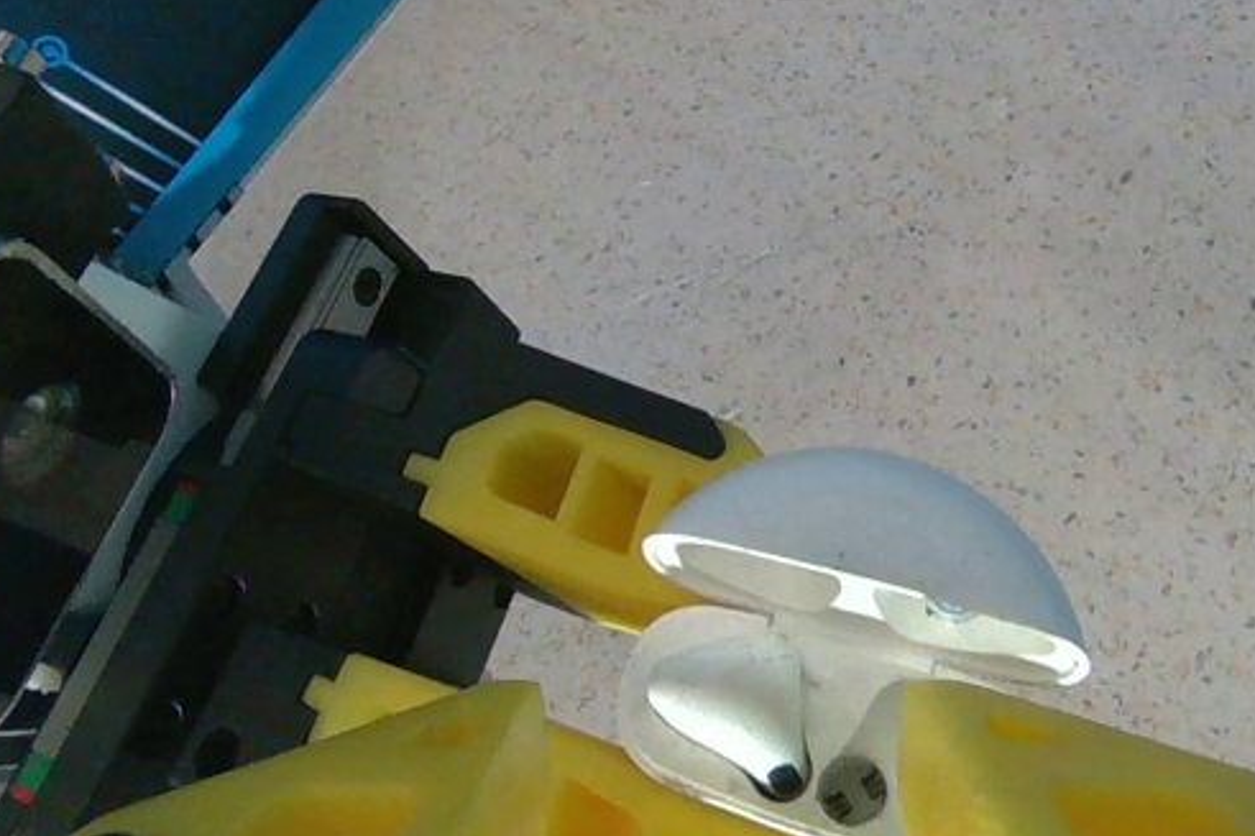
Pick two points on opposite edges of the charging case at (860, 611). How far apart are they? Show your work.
Actual size: about 4.5 cm
Edge pixels: (684, 791), (978, 492)
Size in the image = sqrt((978 - 684)^2 + (791 - 492)^2) = 419 px
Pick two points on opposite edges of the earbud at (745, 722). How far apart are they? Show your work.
Actual size: about 1.4 cm
Edge pixels: (676, 729), (801, 717)
Size in the image = sqrt((801 - 676)^2 + (729 - 717)^2) = 126 px
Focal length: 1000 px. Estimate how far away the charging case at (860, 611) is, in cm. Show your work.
Depth = focal length * actual size / size in the image = 1000 * 4.5 / 419 = 10.7 cm
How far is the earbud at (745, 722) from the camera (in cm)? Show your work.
Depth = focal length * actual size / size in the image = 1000 * 1.4 / 126 = 11.1 cm
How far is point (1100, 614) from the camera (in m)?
0.31
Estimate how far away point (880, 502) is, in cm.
10.1
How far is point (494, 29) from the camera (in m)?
0.53
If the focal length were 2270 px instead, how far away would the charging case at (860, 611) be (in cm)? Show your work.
Depth = focal length * actual size / size in the image = 2270 * 4.5 / 419 = 24.4 cm
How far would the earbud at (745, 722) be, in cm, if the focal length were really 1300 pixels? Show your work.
Depth = focal length * actual size / size in the image = 1300 * 1.4 / 126 = 14.4 cm
